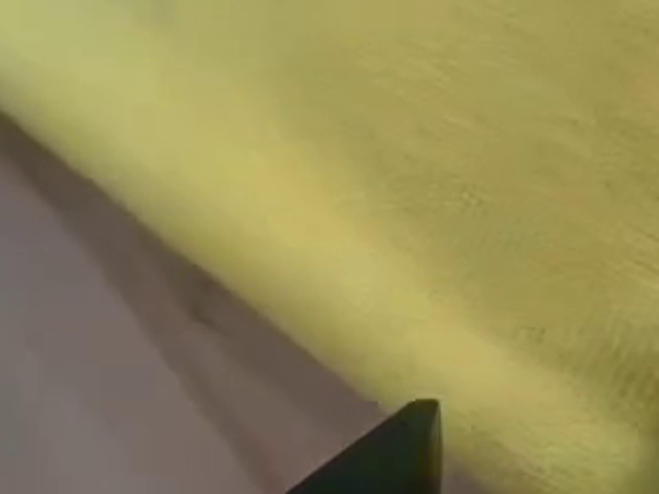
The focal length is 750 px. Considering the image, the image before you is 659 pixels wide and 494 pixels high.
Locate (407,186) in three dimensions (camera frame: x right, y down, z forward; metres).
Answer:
(0.014, -0.011, 0.138)

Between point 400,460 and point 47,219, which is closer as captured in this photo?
point 400,460

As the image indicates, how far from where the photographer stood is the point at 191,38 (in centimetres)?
17.3

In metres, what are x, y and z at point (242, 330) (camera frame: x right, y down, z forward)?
(-0.016, 0.017, 0.157)

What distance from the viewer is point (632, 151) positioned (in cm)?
11.4

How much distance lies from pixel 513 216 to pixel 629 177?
0.020 metres

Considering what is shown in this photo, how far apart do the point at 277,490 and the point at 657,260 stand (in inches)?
3.33

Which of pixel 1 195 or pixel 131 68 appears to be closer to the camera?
pixel 131 68

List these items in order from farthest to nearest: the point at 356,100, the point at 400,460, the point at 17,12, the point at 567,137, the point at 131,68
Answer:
the point at 17,12 > the point at 131,68 > the point at 356,100 > the point at 567,137 > the point at 400,460

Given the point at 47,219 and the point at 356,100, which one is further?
the point at 47,219

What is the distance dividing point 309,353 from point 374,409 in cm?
1.7

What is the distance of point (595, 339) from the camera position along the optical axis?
0.113 m

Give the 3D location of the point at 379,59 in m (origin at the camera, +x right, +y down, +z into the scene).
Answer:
(0.010, -0.035, 0.144)

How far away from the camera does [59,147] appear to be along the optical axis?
0.188 m

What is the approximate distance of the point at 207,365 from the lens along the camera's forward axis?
0.529 feet

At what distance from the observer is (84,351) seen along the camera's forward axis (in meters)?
0.182

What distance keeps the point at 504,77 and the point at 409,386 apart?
5.5 cm

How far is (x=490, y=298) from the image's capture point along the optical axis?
0.410ft

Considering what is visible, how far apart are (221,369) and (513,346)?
0.211 feet

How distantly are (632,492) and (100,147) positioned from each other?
0.132m

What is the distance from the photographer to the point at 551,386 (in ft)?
0.382

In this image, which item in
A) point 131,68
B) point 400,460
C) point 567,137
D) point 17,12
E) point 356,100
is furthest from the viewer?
point 17,12

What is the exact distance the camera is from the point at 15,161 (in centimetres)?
20.3
